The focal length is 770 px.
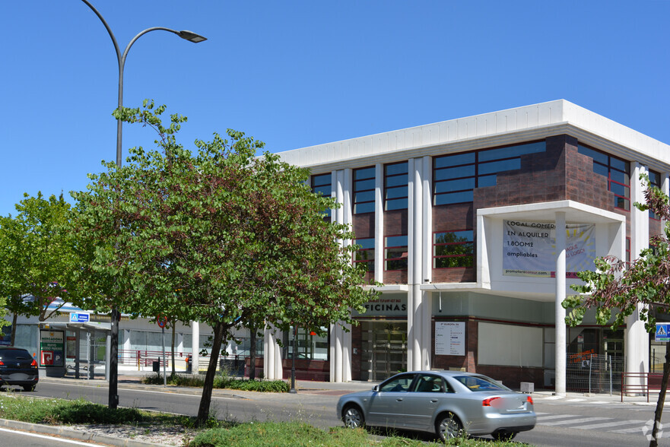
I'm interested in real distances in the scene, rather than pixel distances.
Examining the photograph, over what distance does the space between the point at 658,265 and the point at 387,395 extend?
762 centimetres

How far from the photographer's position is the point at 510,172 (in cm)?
3195

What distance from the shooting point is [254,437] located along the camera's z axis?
11.2 metres

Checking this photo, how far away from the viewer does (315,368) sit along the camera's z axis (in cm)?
3741

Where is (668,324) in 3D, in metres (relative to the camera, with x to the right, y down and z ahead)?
(9.99, 3.05, 23.23)

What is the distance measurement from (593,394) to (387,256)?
10.5 meters

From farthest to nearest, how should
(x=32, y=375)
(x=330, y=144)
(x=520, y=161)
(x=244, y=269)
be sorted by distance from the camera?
1. (x=330, y=144)
2. (x=520, y=161)
3. (x=32, y=375)
4. (x=244, y=269)

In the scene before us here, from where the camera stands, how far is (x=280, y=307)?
12.8 meters

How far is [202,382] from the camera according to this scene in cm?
2995

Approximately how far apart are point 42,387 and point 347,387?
12.1m

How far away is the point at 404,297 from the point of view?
3516 cm

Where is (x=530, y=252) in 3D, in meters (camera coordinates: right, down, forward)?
(8.34, 1.22, 33.06)

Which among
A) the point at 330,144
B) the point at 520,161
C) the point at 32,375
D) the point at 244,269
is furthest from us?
the point at 330,144

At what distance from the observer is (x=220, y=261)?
12906mm

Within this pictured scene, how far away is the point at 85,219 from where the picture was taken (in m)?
13.2

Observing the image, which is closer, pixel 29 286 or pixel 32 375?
pixel 32 375

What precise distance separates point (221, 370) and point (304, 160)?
1110cm

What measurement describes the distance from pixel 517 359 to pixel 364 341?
23.4 feet

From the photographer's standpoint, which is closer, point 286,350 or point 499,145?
point 499,145

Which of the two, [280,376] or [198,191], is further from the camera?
[280,376]

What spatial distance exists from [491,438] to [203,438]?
21.5ft

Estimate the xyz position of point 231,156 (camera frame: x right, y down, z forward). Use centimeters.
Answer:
(-182, -117, 1363)

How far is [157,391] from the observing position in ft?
93.2
